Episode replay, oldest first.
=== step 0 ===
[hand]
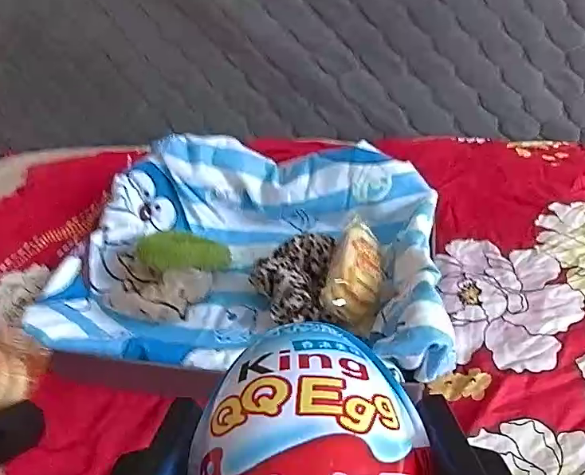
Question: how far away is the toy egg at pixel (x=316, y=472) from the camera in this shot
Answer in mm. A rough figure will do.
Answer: 72 mm.

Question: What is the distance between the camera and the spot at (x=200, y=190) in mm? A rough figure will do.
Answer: Depth: 475 mm.

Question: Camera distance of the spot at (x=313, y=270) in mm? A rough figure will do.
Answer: Maybe 386 mm.

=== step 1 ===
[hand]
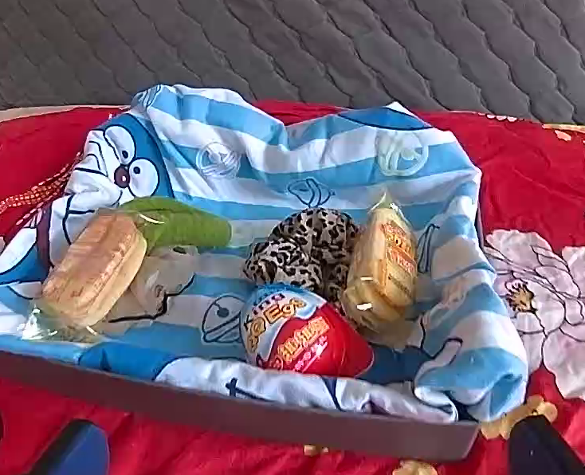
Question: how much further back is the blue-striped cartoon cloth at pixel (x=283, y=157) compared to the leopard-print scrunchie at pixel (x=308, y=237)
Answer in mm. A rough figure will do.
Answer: Roughly 50 mm.

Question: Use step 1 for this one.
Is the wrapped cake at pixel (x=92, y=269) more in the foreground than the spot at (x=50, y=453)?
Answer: no

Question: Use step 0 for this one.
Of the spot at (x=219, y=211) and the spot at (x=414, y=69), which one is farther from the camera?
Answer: Probably the spot at (x=414, y=69).

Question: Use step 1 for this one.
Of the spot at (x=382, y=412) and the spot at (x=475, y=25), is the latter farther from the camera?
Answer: yes

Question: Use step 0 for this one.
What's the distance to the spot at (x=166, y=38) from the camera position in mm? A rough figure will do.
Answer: I'd say 670 mm.

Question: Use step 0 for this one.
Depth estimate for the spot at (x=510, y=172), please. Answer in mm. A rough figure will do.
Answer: Depth: 498 mm.

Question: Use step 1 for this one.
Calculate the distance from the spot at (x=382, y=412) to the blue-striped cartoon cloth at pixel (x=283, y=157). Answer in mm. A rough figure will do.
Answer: Just about 219 mm.

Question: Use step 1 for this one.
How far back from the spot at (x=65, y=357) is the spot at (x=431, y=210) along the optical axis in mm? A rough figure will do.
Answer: 105 mm behind.

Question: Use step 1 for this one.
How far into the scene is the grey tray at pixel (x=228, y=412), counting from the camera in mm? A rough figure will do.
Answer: Roughly 223 mm.

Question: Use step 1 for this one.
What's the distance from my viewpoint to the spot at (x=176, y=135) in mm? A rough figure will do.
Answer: Approximately 377 mm.

